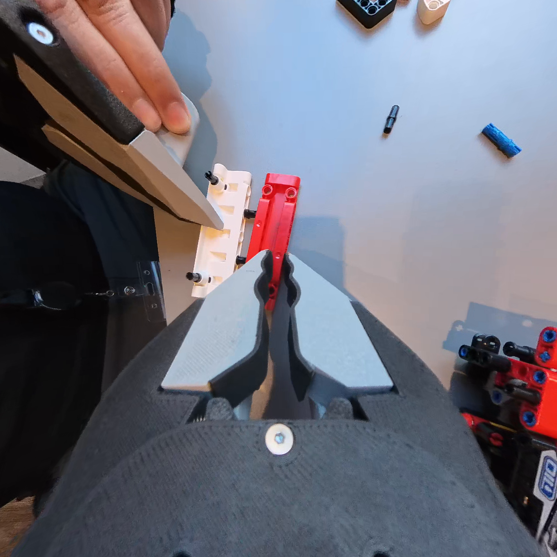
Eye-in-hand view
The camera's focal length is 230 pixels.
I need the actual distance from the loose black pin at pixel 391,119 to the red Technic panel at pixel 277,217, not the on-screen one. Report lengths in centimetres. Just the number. 9.4
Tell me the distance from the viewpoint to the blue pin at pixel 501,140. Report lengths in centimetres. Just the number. 13.6
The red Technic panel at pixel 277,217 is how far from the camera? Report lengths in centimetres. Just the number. 15.4
